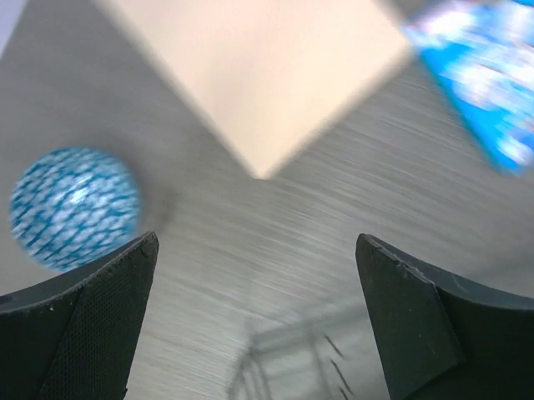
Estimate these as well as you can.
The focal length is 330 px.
Prompt: State the position of the blue snack packet relative to the fingertips of the gripper as x, y, z values in inches, with the camera axes being x right, y down, z forward.
Response: (9.6, -5.5, 8.3)

